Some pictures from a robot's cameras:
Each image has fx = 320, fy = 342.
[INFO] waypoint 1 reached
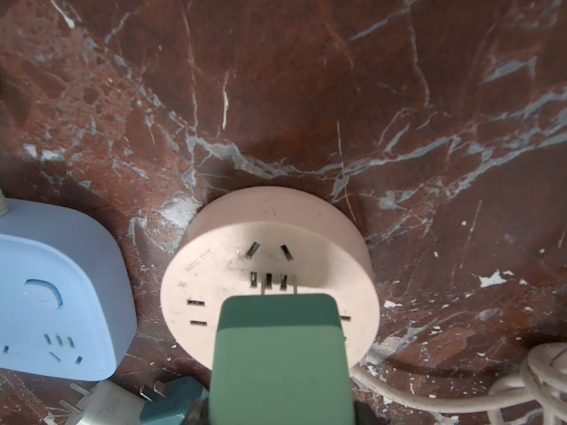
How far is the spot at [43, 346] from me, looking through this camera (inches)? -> 6.5 inches
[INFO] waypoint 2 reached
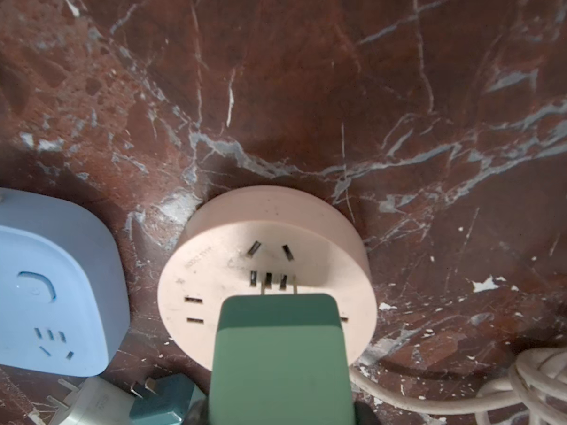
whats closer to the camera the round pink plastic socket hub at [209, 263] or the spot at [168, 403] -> The round pink plastic socket hub at [209, 263]
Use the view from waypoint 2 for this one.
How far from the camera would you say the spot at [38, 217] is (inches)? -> 5.4 inches
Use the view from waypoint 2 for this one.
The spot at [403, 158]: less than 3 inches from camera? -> No
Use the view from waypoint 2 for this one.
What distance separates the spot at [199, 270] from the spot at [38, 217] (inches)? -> 2.9 inches
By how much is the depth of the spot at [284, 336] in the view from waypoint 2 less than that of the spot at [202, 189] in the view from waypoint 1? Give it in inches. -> 2.1 inches
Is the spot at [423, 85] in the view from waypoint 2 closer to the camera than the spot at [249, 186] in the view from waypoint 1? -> Yes
